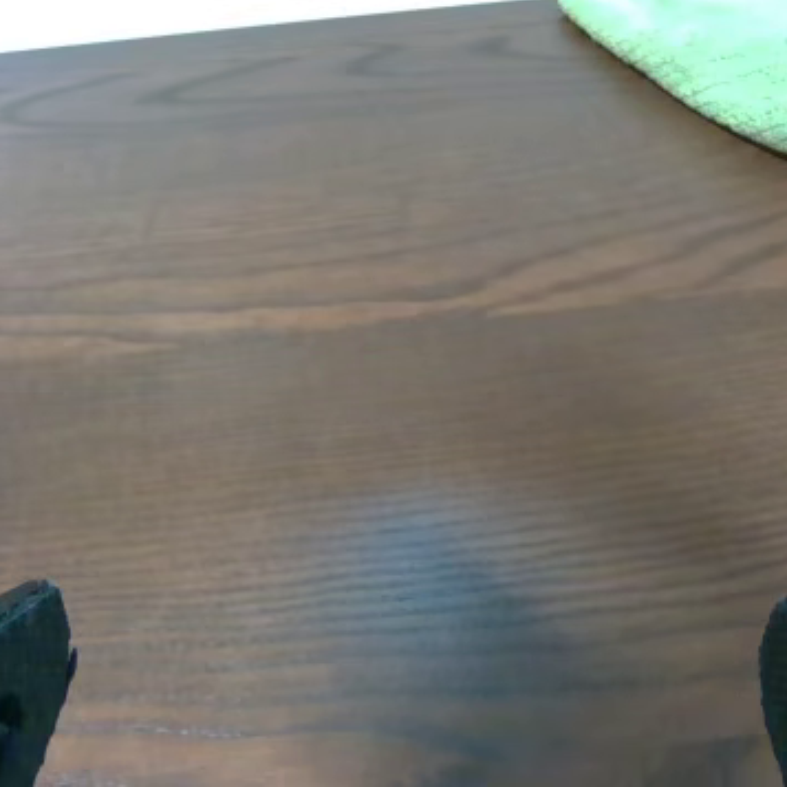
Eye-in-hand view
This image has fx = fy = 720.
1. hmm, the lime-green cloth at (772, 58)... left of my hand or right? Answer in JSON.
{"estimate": "right"}
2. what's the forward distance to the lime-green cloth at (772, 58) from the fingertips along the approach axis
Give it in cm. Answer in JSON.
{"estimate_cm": 34.5}
